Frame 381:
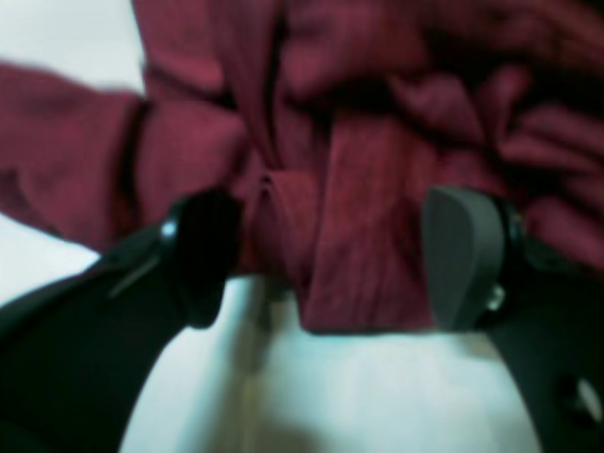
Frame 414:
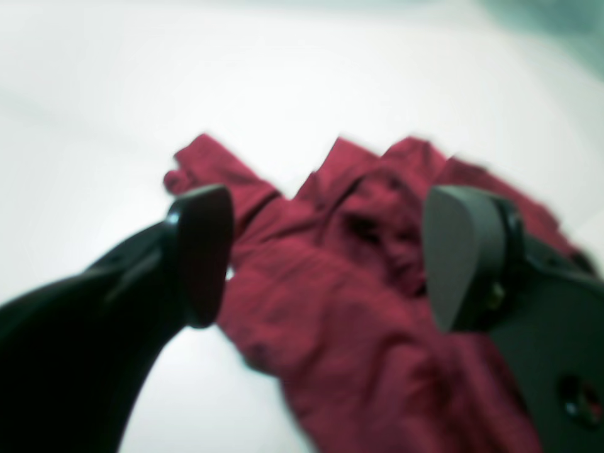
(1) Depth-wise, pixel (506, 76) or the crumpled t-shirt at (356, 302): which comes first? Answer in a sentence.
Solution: Looking at pixel (506, 76) and the crumpled t-shirt at (356, 302), the camera sits closer to the crumpled t-shirt at (356, 302).
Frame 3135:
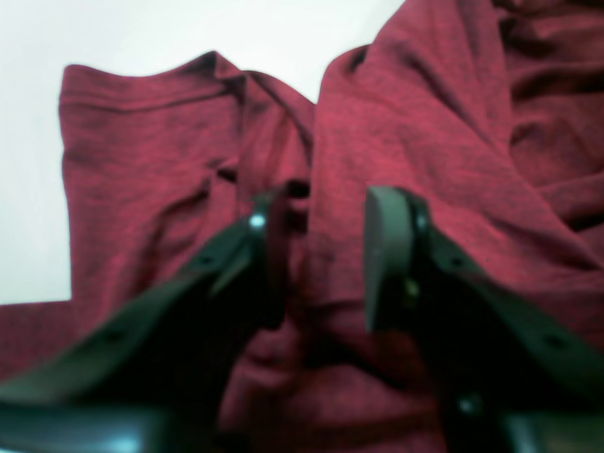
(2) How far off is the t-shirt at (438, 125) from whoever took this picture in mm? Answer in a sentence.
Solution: The camera sees the t-shirt at (438, 125) at a depth of 141 millimetres.
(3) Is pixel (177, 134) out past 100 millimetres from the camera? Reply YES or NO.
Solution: YES
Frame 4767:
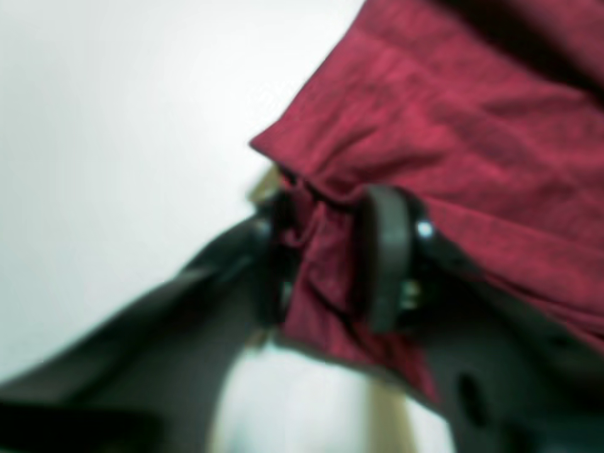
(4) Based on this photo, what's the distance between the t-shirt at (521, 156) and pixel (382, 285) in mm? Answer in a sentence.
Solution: Measured point to point, the t-shirt at (521, 156) and pixel (382, 285) are 80 millimetres apart.
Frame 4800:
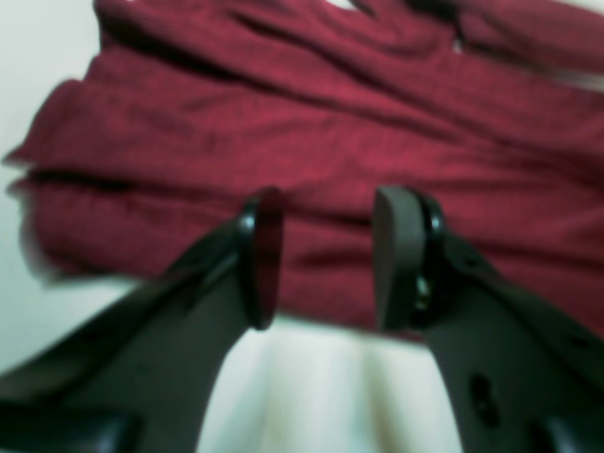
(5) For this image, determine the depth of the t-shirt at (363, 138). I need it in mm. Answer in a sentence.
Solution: The t-shirt at (363, 138) has a depth from the camera of 215 millimetres.
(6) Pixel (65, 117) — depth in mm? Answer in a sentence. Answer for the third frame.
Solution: As far as I can tell, pixel (65, 117) is 170 millimetres from the camera.
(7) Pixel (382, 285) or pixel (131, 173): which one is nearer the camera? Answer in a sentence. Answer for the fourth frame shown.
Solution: The nearer to the camera, of pixel (382, 285) and pixel (131, 173), is pixel (382, 285).
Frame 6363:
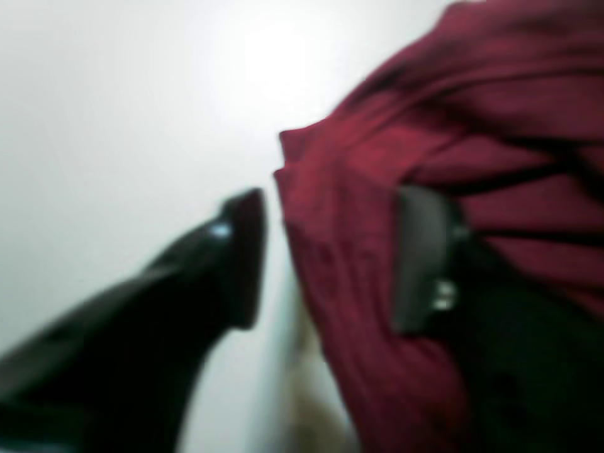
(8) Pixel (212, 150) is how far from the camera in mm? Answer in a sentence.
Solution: The scene depth at pixel (212, 150) is 150 millimetres.
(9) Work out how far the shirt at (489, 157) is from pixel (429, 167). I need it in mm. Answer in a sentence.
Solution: From the shirt at (489, 157) to pixel (429, 167) it is 22 millimetres.
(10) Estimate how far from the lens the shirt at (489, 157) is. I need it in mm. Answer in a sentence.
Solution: Seen from the camera, the shirt at (489, 157) lies at a depth of 117 millimetres.
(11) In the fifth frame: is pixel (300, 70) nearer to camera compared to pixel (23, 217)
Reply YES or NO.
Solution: NO
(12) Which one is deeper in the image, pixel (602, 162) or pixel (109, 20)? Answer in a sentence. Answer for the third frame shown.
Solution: Comparing how far pixel (109, 20) and pixel (602, 162) are from the camera, the farther is pixel (109, 20).
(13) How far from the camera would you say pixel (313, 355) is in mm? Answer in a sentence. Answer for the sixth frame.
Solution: Pixel (313, 355) appears at a camera distance of 140 millimetres.
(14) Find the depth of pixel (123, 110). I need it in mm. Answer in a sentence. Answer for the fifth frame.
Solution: Pixel (123, 110) has a depth from the camera of 213 millimetres.
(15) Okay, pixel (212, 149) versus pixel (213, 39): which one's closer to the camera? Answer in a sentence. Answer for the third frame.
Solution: Between pixel (213, 39) and pixel (212, 149), the nearer to the camera turns out to be pixel (212, 149).
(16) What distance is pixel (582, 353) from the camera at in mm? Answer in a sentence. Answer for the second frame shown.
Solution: Seen from the camera, pixel (582, 353) lies at a depth of 56 millimetres.
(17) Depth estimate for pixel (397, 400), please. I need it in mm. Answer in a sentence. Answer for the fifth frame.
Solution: Relative to the camera, pixel (397, 400) sits at a depth of 159 millimetres.
